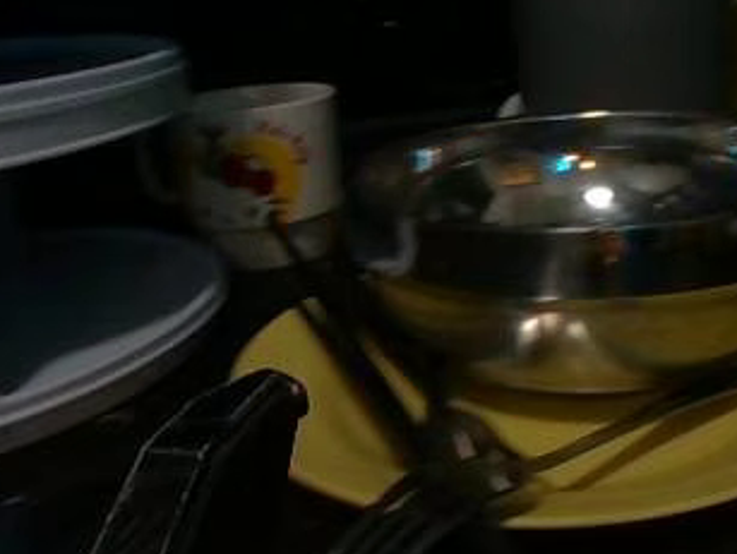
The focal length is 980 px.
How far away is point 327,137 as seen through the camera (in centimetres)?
49.7

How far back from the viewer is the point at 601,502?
247mm

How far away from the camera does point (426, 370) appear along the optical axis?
1.084 feet

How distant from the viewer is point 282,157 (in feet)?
1.576

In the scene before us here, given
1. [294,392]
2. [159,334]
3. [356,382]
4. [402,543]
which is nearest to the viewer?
[294,392]

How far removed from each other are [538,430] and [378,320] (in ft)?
0.274

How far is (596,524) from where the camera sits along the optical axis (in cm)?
23.8

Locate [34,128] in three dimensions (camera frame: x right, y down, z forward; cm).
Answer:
(-10.5, -4.8, 33.7)

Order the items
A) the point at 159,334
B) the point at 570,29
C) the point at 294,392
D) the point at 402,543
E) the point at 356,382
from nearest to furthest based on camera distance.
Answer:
the point at 294,392
the point at 402,543
the point at 356,382
the point at 159,334
the point at 570,29

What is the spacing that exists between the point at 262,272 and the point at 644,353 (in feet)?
0.803

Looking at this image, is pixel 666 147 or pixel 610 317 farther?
pixel 666 147

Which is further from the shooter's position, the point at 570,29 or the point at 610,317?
the point at 570,29

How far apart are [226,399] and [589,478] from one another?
0.641 ft

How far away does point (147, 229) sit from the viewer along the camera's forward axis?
0.561 meters

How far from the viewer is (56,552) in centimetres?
29.2

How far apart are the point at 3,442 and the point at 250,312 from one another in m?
0.124

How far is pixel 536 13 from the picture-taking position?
1.609 ft

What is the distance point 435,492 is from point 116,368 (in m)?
0.171

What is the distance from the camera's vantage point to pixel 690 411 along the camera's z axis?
0.298 meters

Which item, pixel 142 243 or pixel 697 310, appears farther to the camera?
pixel 142 243

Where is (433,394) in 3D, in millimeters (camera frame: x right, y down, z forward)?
(21, 38, 317)

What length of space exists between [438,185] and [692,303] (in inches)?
4.64

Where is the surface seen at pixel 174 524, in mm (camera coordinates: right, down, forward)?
(-15, 19, 80)
